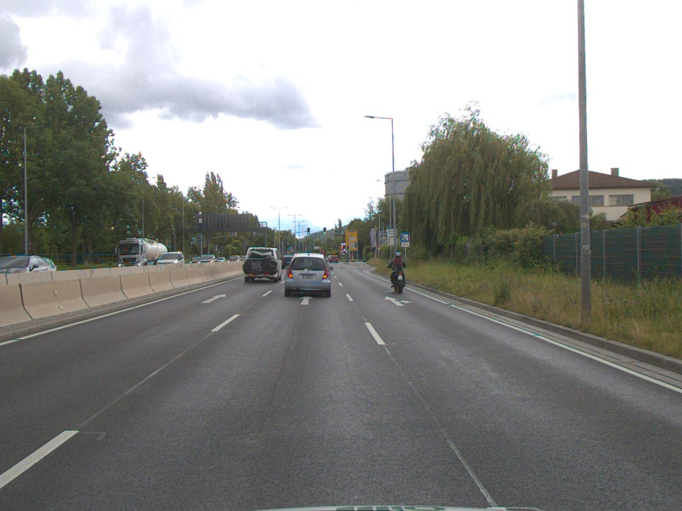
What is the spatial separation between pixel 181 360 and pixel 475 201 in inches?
1698

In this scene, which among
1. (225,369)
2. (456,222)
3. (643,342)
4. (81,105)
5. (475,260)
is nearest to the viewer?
(225,369)

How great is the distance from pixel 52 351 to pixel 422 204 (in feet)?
144

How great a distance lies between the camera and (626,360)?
413 inches

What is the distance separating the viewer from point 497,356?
10731 mm

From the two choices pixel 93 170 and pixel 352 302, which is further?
pixel 93 170

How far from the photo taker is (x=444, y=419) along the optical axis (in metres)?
6.55

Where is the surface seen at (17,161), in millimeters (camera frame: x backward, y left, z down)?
(-64270, 29923, -8349)

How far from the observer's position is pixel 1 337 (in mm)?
12197

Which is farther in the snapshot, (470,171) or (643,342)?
(470,171)

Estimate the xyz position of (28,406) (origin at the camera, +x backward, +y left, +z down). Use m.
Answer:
(-6.98, 3.13, 1.44)

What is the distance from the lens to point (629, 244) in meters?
20.7

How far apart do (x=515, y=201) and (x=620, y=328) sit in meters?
43.5

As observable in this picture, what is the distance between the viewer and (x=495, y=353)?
11.1 m

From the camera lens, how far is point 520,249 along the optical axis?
3103 cm

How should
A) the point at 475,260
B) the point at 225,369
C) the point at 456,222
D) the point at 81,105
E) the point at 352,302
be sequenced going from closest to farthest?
the point at 225,369 < the point at 352,302 < the point at 475,260 < the point at 456,222 < the point at 81,105

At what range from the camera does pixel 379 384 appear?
27.3 ft

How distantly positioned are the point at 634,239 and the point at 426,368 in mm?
13323

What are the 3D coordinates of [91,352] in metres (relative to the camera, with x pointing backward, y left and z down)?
(-10.91, 3.92, 1.46)

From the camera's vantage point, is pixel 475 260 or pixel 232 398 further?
pixel 475 260

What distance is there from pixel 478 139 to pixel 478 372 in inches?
1787

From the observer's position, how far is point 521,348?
39.1 feet

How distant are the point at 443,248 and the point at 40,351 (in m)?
45.4
